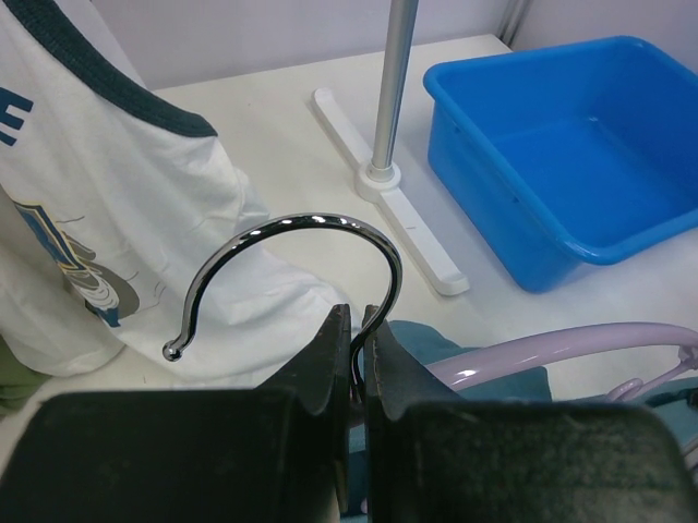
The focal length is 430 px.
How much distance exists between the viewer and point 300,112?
2.069ft

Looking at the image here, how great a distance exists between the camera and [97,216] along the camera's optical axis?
9.64 inches

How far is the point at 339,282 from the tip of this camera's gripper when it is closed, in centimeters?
32.5

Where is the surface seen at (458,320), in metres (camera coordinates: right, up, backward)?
(0.113, -0.064, -0.464)

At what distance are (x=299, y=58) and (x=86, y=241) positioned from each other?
55.2cm

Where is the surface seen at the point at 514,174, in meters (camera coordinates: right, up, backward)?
(0.157, 0.086, -0.419)

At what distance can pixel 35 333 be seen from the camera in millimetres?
320

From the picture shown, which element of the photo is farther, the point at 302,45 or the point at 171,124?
the point at 302,45

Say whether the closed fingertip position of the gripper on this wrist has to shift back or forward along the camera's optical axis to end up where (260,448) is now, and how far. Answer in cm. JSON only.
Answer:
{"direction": "back", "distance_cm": 11.7}

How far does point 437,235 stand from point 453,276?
0.243 feet

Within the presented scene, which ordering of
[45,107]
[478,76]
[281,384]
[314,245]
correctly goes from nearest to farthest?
[281,384] < [45,107] < [314,245] < [478,76]

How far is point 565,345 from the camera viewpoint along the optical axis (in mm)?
163

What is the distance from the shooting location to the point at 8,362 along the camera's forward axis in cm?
34.6

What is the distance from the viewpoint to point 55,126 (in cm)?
20.6

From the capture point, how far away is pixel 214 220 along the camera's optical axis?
296 millimetres

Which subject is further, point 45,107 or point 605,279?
point 605,279

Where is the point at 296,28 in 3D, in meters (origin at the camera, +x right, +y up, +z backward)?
(-0.091, 0.364, -0.659)

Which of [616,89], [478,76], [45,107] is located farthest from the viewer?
[616,89]

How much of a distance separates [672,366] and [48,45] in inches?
23.39

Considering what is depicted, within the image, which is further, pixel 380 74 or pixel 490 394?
pixel 380 74

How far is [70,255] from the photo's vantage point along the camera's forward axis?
26.7 cm

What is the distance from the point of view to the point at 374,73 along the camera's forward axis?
0.712 metres

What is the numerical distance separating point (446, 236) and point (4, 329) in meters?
0.437

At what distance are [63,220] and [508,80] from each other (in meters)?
0.545

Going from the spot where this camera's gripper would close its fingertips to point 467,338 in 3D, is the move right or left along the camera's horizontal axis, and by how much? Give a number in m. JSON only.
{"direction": "right", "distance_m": 0.119}

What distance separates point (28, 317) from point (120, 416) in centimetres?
35.4

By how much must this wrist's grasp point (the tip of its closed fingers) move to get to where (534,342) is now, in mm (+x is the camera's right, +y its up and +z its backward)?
(68, -12, -13)
